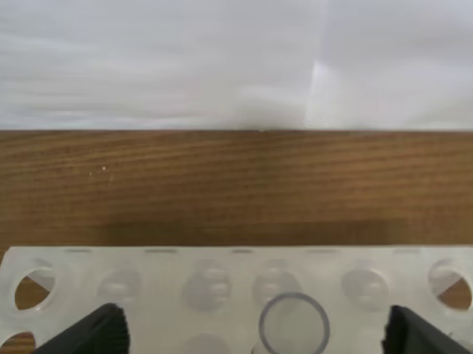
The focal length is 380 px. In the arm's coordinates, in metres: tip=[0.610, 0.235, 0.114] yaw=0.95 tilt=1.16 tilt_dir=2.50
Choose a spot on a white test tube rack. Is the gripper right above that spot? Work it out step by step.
White test tube rack: pixel (232, 318)
Going straight down, the gripper lands at: (260, 353)
Error right in the image ≈ -0.010 m
Error up in the image ≈ 0.010 m
Image right, in the arm's axes = (cos(yaw), sin(yaw)) = (cos(0.95), sin(0.95)) = (0.582, 0.813)
Image up, in the arm's axes = (-sin(yaw), cos(yaw)) = (-0.813, 0.582)
Move = error right × image right + error up × image up = -0.010 × (0.582, 0.813) + 0.010 × (-0.813, 0.582) = (-0.014, -0.002) m
New position = tip + move = (0.610, 0.235) + (-0.014, -0.002) = (0.596, 0.233) m
Length of the move = √((-0.014)² + (-0.002)²) = 0.014 m
Lined up (within 0.02 m)? 0.014 < 0.02, so yes
